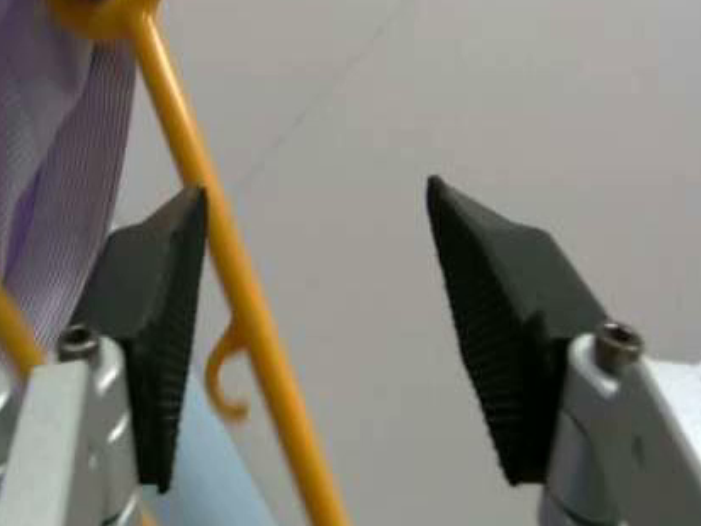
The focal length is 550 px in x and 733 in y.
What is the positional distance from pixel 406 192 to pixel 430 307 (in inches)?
4.15

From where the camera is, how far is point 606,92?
66.9 cm

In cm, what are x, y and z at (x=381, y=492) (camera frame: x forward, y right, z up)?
(63.7, 3.1, -19.1)

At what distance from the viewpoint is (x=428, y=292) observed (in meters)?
0.66

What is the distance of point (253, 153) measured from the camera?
691 mm

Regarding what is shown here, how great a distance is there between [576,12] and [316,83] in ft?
1.02

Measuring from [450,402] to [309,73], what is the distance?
1.121ft

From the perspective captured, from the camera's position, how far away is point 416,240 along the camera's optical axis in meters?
0.66

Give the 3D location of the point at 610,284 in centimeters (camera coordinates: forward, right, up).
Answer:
(64.7, 27.8, -1.6)

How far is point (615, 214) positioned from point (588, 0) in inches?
7.58

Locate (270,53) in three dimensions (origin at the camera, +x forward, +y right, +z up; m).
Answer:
(0.705, -0.104, 0.204)

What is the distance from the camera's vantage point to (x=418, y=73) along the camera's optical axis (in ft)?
2.25

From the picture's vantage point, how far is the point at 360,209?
0.67 meters

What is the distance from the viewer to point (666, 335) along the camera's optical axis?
636 mm

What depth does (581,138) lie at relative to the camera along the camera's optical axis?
26.18 inches

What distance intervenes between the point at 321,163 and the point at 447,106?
6.22 inches

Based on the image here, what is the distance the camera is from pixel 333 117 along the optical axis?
0.69 metres

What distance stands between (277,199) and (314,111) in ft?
0.31
